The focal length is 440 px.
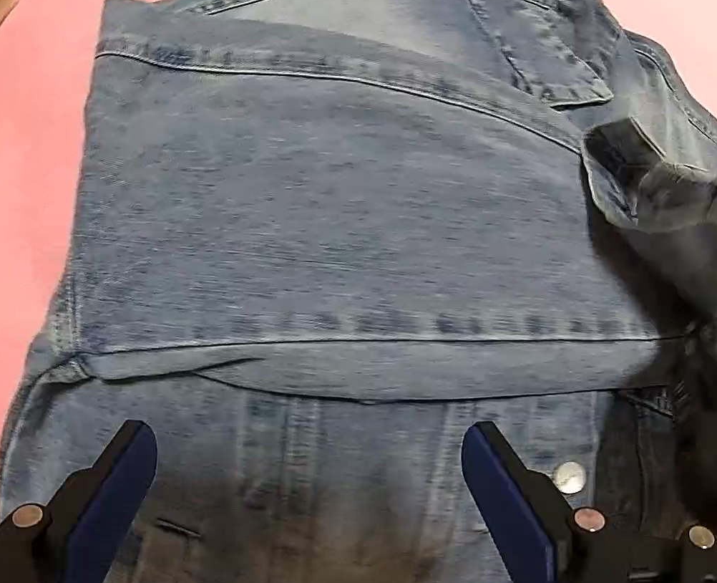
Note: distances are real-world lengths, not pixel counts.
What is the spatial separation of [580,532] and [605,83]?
32.3cm

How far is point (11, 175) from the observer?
203 mm

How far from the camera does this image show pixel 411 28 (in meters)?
0.255

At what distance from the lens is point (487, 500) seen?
3.82 inches

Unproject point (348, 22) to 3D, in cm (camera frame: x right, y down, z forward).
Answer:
(-0.1, -17.3, 24.6)

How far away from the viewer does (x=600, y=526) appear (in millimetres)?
70

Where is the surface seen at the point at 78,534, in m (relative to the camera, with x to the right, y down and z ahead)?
(-0.050, 0.045, 0.059)

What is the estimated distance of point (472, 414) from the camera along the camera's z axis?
0.635 feet

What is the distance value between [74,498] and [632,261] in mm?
258

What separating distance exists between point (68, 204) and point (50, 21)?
0.179 m

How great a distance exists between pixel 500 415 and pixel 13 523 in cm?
19.2

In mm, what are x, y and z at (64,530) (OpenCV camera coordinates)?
(-53, 44, 59)

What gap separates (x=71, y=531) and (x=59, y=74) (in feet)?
0.961

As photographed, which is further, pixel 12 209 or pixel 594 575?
pixel 12 209

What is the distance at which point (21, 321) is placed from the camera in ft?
0.613

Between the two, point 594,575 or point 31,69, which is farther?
point 31,69

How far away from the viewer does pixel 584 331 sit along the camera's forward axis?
19.5 cm

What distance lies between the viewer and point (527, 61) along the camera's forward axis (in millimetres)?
263

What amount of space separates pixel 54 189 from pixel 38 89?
90mm

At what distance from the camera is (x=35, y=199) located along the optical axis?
202mm
